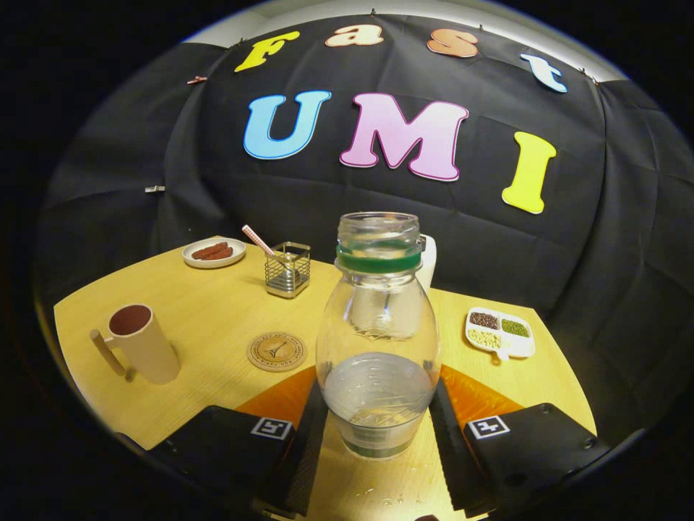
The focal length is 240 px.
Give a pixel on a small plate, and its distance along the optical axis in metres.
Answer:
(213, 252), 0.622 metres

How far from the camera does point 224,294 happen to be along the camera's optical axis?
45.7 cm

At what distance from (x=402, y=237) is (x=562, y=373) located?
466 mm

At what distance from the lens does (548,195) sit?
0.500m

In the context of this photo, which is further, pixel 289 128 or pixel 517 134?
pixel 289 128

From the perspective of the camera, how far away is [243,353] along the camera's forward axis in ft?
1.003

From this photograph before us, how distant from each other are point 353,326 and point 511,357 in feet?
1.302

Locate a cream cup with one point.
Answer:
(137, 345)

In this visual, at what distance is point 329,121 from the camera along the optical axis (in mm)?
610

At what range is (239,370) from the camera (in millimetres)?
272

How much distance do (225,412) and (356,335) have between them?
0.234 feet

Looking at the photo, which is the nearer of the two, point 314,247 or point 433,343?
point 433,343

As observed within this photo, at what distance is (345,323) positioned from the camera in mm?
91

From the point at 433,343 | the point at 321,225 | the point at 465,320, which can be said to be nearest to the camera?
the point at 433,343

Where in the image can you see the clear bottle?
(378,333)

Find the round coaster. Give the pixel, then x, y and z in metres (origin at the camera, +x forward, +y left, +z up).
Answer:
[277, 352], at (0.320, 0.108, -0.153)

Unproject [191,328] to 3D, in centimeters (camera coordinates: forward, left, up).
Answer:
(33.1, 27.6, -12.7)

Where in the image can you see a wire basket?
[288, 270]

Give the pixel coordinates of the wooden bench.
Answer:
(215, 318)

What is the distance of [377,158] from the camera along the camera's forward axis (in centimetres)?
61.1

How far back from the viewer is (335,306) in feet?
0.316

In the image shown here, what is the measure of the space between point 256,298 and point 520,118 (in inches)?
36.43

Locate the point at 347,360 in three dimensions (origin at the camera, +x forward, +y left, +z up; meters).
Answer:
(0.090, 0.001, -0.047)
